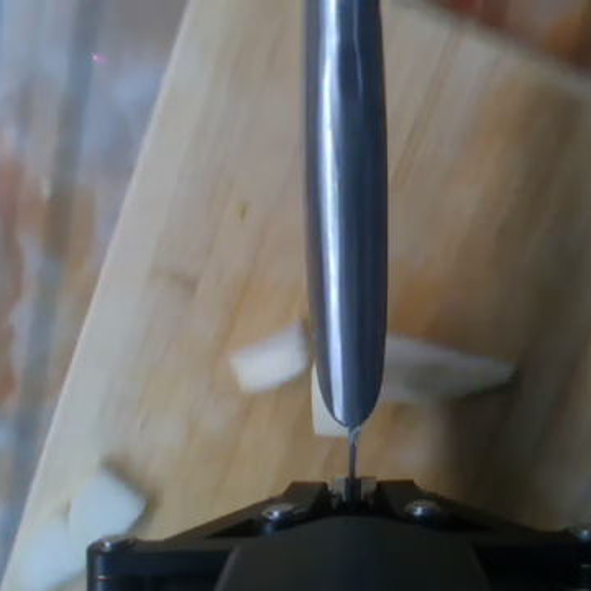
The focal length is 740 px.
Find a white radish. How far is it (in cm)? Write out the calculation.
Location: (268, 363)
Endpoints: (263, 340), (284, 382)
Size in the image = √((284 − 263)² + (382 − 340)²) = 47 px
Actual size ≈ 1.9 cm
Distance from the camera = focal length × actual size ÷ size in the image = 740 × 1.9 ÷ 47 = 29.9 cm
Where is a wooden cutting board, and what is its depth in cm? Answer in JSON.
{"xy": [575, 197], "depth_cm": 29.7}
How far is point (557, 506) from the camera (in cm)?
32.3
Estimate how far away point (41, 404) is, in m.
0.33
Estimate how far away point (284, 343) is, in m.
0.29
